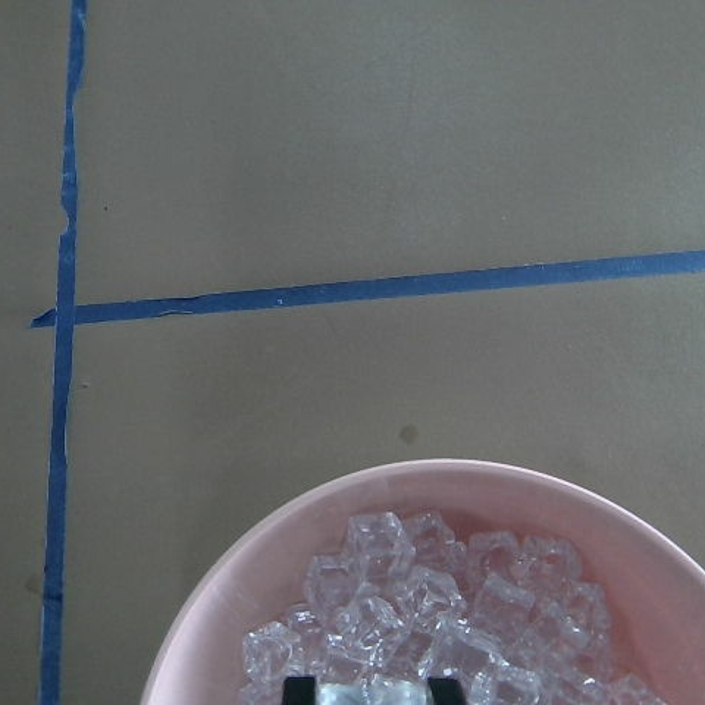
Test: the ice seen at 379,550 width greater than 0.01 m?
Yes
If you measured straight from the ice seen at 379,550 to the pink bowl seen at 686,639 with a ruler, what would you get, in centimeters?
10.8 cm
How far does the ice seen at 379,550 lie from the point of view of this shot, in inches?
10.5 in
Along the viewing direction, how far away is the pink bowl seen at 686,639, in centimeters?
22.4 cm
